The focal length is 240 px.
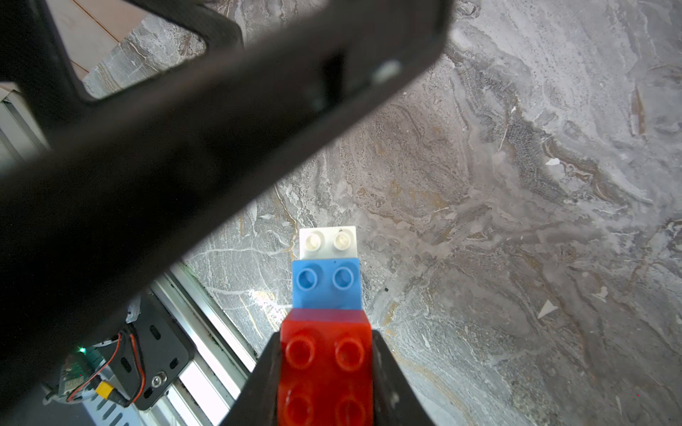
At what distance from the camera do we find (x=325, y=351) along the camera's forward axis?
79 mm

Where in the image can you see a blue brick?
[327, 284]

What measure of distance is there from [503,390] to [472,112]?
25.1cm

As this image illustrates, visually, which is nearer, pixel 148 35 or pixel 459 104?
pixel 459 104

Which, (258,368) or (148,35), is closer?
(258,368)

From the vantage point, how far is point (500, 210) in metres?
0.236

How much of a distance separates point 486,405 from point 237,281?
25.6cm

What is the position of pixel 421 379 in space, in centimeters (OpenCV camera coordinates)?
(8.7, 14.5, 21.9)

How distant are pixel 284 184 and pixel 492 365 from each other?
257mm

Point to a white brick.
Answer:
[328,241]

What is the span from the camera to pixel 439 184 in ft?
0.809

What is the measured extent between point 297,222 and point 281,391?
0.184m

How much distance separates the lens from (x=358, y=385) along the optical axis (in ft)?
0.250

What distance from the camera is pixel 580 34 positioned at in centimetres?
25.8

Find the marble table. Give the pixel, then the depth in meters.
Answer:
(517, 221), 0.233 meters

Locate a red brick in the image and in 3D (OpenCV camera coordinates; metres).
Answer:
(327, 368), at (0.000, 0.048, 0.077)

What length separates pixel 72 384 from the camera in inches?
9.37

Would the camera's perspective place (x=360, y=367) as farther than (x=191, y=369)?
No

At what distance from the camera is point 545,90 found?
252 millimetres

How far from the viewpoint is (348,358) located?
3.04 inches

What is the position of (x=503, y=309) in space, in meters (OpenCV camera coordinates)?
(0.165, 0.087, 0.222)
